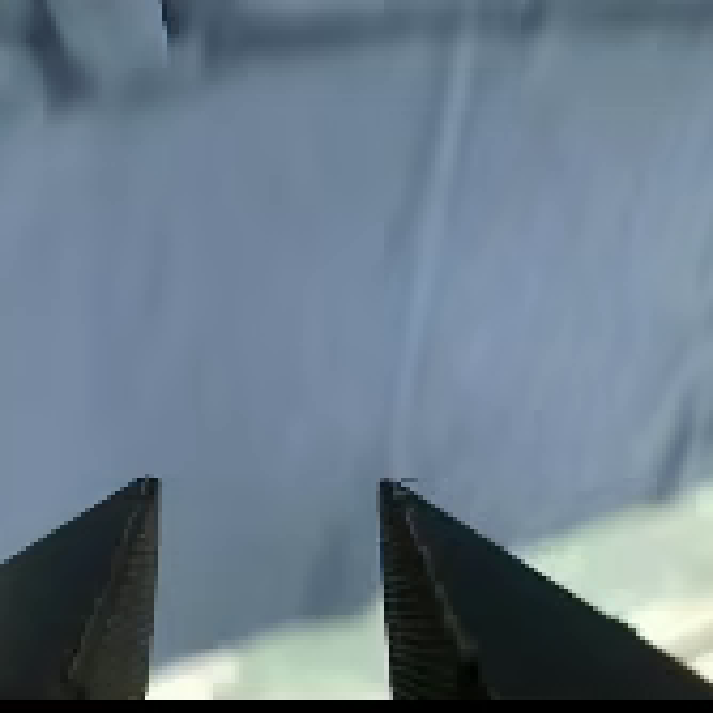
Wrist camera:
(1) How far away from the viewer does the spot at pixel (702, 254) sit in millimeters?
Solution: Around 438 mm.
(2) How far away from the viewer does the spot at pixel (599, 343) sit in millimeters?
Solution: Around 434 mm.
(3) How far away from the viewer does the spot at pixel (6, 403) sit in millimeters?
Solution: Around 308 mm.
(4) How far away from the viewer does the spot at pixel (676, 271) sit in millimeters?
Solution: Around 435 mm.
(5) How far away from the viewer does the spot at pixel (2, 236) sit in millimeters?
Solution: Around 283 mm.
